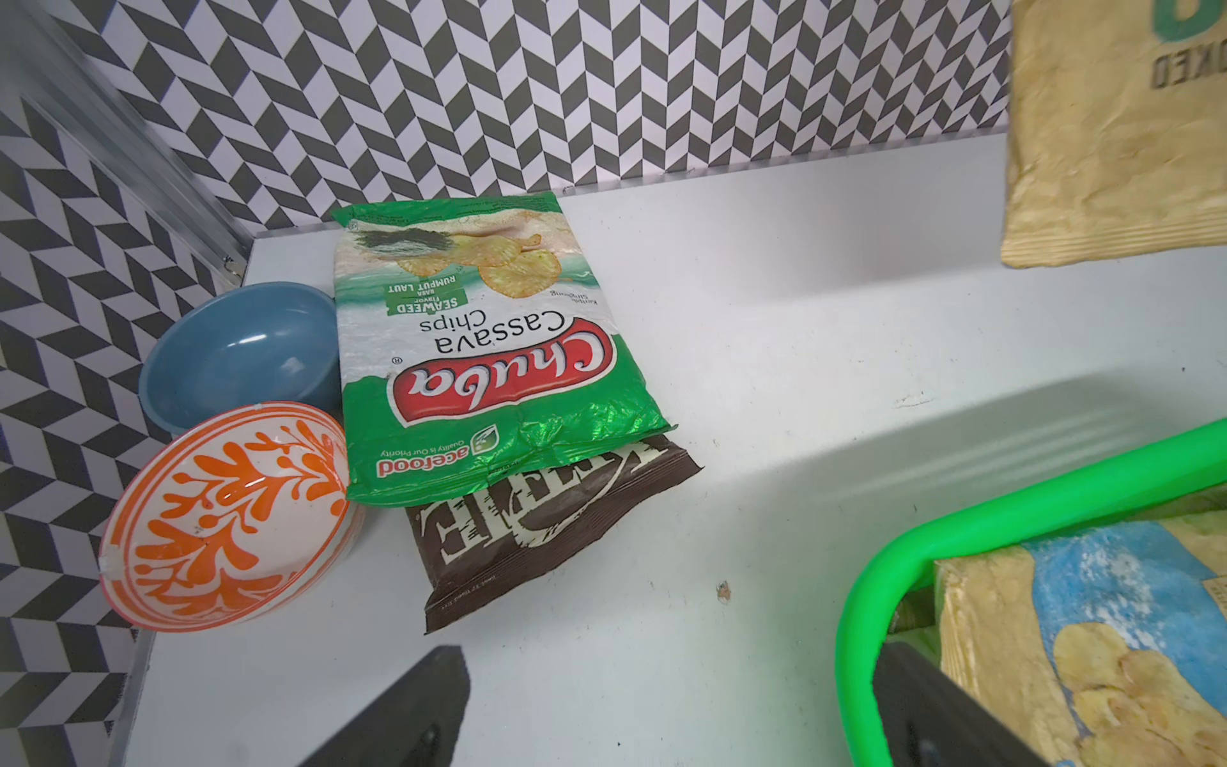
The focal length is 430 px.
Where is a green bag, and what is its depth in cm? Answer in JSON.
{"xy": [492, 381], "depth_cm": 28.5}
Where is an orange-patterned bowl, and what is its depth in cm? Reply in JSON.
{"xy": [232, 523], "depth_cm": 26.5}
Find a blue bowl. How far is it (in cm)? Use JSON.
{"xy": [249, 349], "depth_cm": 34.0}
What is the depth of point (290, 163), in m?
0.39
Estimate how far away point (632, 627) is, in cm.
26.1
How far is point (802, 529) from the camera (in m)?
0.29
